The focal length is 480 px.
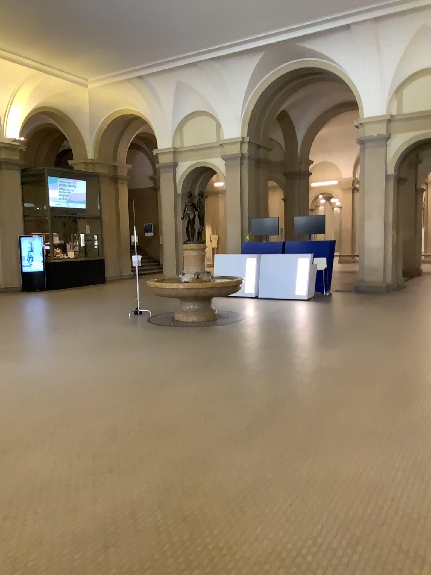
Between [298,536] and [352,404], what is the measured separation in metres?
2.06

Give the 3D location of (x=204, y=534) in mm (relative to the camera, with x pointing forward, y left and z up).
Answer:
(2557, 55, -1359)

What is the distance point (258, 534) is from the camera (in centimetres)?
255

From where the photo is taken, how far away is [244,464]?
131 inches

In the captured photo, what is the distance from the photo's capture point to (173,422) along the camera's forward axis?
411 centimetres

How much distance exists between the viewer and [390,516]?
2689mm

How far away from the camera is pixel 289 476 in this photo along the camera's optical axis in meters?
3.17

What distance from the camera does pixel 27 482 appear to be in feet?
10.3

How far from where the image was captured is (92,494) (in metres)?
2.99

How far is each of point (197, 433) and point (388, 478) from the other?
148 centimetres

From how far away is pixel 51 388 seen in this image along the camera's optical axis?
498 cm

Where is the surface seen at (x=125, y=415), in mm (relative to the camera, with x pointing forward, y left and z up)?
(4281, 798, -1206)

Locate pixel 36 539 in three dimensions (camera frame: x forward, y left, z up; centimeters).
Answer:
(255, 95, -138)

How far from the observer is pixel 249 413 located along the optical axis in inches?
168
